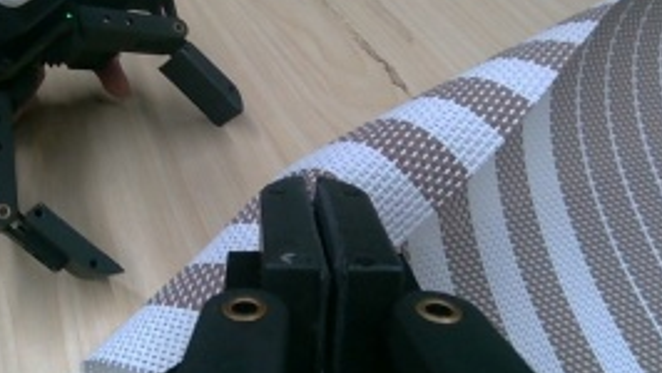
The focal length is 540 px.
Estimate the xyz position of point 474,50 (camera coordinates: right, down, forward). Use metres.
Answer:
(0.072, -0.070, 0.290)

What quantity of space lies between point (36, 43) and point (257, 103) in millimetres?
109

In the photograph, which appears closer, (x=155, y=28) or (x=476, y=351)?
(x=476, y=351)

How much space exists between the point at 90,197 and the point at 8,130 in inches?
2.30

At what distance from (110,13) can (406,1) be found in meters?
0.17

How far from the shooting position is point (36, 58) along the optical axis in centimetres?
20.0

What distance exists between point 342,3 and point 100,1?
0.482ft

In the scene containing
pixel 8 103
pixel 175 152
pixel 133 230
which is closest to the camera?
pixel 8 103

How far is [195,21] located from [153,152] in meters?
0.10

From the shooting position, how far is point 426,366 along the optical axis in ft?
0.21

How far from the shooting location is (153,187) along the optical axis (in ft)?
0.79

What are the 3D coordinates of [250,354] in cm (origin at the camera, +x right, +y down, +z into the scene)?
(-0.9, 1.9, 6.2)

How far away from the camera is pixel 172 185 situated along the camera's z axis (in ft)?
0.79

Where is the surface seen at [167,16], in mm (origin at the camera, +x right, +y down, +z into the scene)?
(-76, -79, 243)

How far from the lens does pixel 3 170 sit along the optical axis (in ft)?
0.58

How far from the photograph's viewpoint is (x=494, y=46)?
292 mm

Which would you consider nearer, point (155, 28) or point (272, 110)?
point (155, 28)

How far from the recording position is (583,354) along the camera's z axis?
0.20 m

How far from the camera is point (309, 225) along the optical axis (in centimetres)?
8.9

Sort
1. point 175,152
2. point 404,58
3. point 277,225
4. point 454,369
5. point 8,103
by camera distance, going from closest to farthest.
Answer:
point 454,369
point 277,225
point 8,103
point 175,152
point 404,58

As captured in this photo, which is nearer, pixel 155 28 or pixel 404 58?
pixel 155 28

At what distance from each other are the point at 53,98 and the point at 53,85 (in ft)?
0.04

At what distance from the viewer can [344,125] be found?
0.26m
